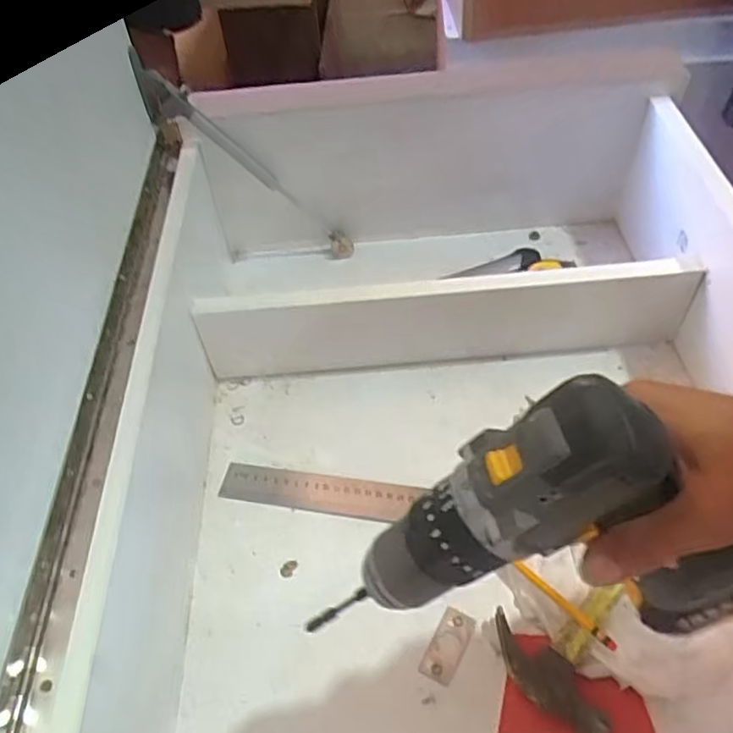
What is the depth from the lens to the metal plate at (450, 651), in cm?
51.6
